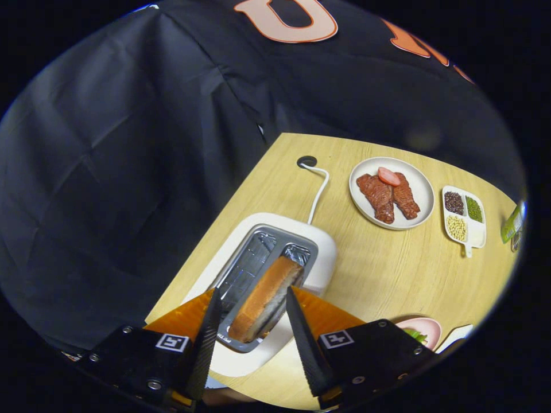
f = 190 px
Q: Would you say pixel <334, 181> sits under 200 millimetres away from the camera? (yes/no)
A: No.
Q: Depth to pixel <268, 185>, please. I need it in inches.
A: About 19.2 inches.
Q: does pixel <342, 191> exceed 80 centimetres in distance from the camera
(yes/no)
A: No.
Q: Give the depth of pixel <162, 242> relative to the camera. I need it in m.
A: About 0.676 metres.
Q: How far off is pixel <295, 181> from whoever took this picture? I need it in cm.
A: About 47.2 centimetres.
